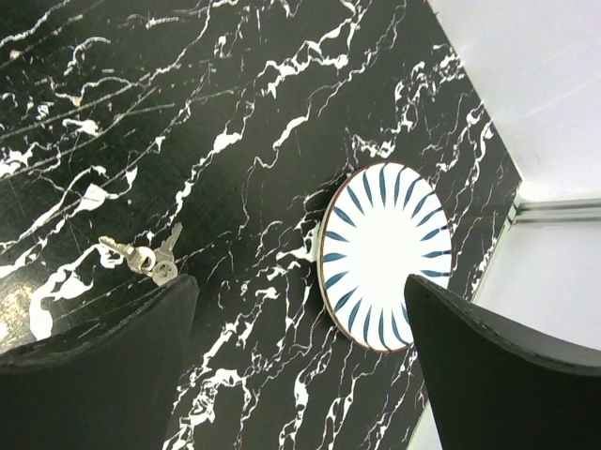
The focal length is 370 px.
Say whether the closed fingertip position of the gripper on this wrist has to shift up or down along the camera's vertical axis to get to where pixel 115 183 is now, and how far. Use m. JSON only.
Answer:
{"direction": "up", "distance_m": 0.052}

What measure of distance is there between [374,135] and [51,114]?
0.297 meters

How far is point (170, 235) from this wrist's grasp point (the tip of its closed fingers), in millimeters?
164

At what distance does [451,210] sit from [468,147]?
99mm

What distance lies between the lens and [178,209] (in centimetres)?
28.4

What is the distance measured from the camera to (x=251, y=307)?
0.318 metres

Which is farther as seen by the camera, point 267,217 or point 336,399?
point 336,399

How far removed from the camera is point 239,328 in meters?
0.312

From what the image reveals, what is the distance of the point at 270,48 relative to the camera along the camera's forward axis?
33.3 centimetres

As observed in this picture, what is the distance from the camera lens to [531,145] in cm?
54.6

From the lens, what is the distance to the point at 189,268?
0.946 feet

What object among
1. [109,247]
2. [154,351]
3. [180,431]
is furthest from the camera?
[180,431]

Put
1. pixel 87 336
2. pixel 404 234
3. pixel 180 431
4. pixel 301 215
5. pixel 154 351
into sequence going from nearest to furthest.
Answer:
1. pixel 87 336
2. pixel 154 351
3. pixel 180 431
4. pixel 301 215
5. pixel 404 234

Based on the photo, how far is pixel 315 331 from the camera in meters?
0.356

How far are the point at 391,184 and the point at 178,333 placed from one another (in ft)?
1.064

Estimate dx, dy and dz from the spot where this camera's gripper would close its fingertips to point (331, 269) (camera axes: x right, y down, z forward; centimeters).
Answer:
(2.8, 2.0, 20.7)

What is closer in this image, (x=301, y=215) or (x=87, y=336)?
(x=87, y=336)

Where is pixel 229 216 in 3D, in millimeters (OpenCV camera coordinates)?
(-62, -11, 308)

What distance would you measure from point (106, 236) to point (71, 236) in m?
0.021

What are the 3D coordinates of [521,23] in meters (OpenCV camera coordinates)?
(0.257, -0.242, 0.429)

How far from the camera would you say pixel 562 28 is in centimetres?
41.1

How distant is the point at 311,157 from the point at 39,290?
0.241 metres

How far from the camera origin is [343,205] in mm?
364

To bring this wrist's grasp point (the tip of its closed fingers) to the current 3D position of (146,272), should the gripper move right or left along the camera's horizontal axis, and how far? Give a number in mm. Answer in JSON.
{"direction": "left", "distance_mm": 113}

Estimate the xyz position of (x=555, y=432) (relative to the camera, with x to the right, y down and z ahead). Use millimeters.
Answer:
(43, 35, 63)

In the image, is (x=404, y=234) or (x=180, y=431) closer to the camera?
(x=180, y=431)

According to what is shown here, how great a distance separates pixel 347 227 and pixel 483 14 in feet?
1.059
